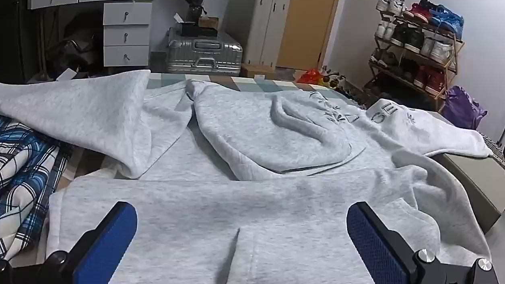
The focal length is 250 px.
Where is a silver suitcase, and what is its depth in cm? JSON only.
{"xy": [217, 54], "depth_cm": 151.8}
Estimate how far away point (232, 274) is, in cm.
19.4
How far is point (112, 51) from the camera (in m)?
1.504
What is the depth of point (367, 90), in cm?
181.0
